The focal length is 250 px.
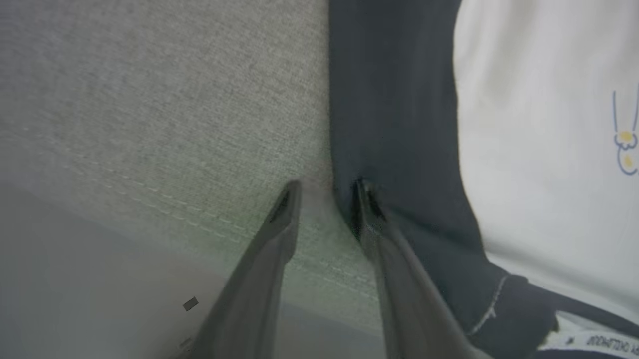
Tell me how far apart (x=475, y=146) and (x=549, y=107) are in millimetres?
45

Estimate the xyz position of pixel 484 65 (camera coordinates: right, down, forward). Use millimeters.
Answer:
(90, -56, 130)

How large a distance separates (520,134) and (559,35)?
6.3 centimetres

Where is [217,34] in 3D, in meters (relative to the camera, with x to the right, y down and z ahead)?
(-0.048, -0.065, 0.118)

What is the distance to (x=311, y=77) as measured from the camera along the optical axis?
12.5cm

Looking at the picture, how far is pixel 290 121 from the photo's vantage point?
12.4 cm

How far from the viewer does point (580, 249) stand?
128 millimetres

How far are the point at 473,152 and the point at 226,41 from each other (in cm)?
13.8

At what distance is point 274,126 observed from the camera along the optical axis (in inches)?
4.85

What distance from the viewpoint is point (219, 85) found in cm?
12.0

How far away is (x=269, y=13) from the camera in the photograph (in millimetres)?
116

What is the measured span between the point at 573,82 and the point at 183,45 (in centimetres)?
20.7

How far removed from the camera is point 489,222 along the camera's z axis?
0.127 metres

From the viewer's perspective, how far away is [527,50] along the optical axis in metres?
0.126

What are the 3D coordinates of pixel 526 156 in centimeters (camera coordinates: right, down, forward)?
(11.1, -0.7, 12.7)

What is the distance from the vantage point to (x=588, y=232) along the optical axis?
0.417 feet

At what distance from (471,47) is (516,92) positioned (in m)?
0.034

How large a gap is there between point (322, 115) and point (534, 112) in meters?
0.112
